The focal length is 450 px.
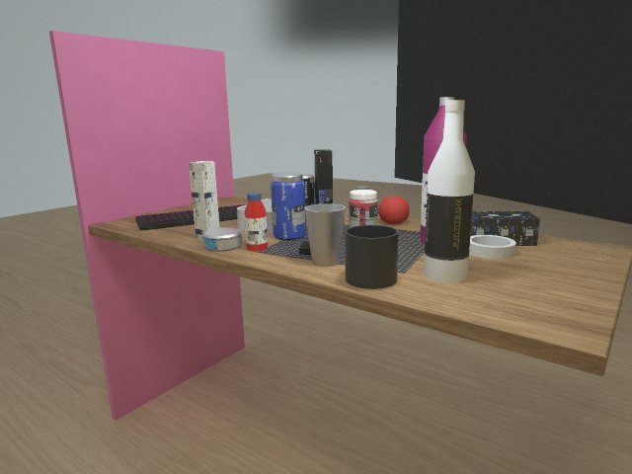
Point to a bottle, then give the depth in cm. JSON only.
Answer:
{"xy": [449, 202], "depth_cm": 74.0}

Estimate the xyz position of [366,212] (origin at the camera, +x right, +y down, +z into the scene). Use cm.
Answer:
(11.0, -5.2, 97.6)

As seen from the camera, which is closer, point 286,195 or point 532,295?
point 532,295

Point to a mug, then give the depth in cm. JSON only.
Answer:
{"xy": [371, 256], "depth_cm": 73.6}

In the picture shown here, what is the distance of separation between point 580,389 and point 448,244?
3.695 feet

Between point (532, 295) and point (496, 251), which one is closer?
point (532, 295)

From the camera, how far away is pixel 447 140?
73.9 centimetres

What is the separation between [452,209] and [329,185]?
1.298 feet

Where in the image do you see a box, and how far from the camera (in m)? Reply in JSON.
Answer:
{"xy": [323, 176], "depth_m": 1.071}

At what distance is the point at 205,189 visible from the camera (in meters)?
1.039

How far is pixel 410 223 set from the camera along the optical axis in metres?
1.191

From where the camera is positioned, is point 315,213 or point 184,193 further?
point 184,193

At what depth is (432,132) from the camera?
0.936 m

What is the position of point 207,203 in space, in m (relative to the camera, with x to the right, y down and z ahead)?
(-0.252, -0.077, 1.050)

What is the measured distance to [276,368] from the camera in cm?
168.1

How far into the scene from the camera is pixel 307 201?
3.741 ft

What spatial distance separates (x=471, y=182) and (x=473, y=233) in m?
0.271

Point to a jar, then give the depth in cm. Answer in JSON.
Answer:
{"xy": [288, 205], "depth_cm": 102.7}

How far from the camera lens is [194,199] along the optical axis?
3.480 ft

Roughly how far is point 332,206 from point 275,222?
0.667ft

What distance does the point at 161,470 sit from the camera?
47.60 inches
